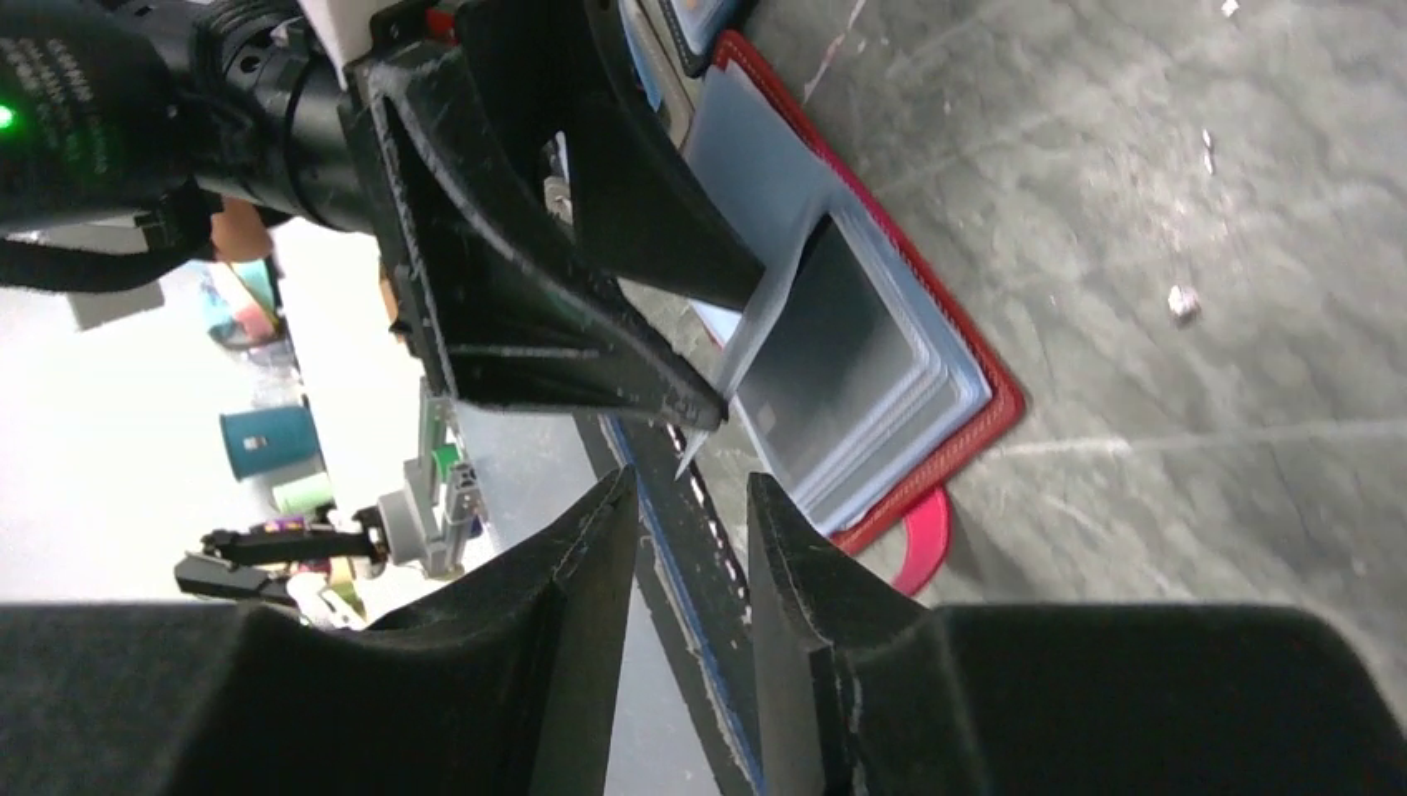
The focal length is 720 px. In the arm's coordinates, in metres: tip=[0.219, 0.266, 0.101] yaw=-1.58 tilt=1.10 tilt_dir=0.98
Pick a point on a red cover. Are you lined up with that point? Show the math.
Red cover: pixel (1004, 410)
Going straight down, the gripper lands at: (968, 406)
Offset right in the picture ≈ 0.008 m
Offset up in the picture ≈ 0.001 m
Picture right, in the arm's axes = (cos(yaw), sin(yaw)) = (cos(-1.58), sin(-1.58)) = (-0.009, -1.000)
Picture up, in the arm's axes = (-sin(yaw), cos(yaw)) = (1.000, -0.009)
Move = offset right * picture right + offset up * picture up = 0.008 * (-0.009, -1.000) + 0.001 * (1.000, -0.009) = (0.001, -0.008) m
Goal = tip + move = (0.219, 0.266) + (0.001, -0.008) = (0.220, 0.258) m
Distance to move = sqrt(0.001^2 + (-0.008)^2) = 0.008 m
Lined up (within 0.02 m)? 0.008 < 0.02, so yes
